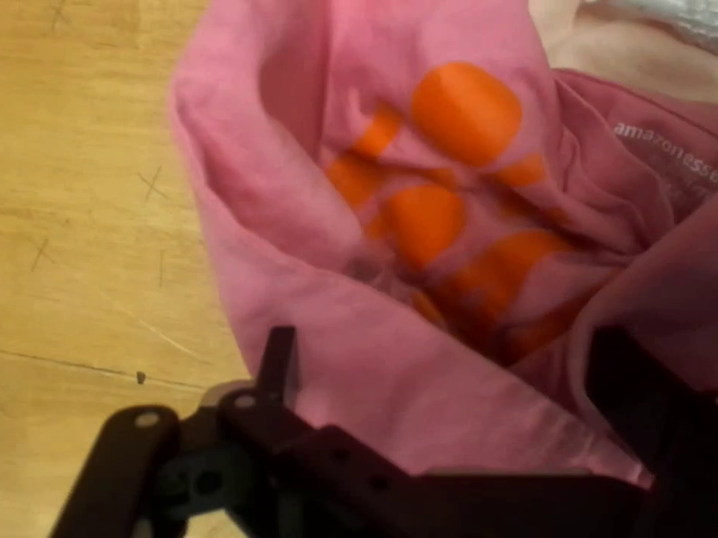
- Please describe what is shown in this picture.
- A dark robotic gripper is positioned at a crumpled pink garment with an orange printed design, which lies on a scratched wooden surface with paler fabric near the upper right corner.
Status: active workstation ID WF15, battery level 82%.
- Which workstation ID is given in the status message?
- The workstation ID given is WF15.
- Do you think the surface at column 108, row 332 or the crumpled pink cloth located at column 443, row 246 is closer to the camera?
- The crumpled pink cloth located at column 443, row 246
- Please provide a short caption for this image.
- A black gripper reaches into a rumpled pink garment on a wooden tabletop.
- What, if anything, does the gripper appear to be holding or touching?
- A pink fabric garment
